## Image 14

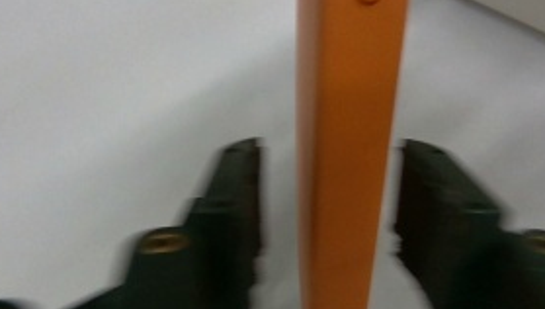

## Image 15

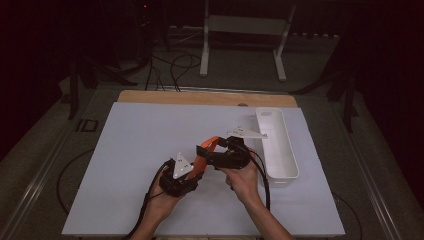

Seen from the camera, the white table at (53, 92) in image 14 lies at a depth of 247 millimetres.
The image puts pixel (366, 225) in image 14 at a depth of 73 millimetres.
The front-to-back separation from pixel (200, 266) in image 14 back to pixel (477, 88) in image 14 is 158 millimetres.
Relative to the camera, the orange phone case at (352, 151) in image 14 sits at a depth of 66 millimetres.
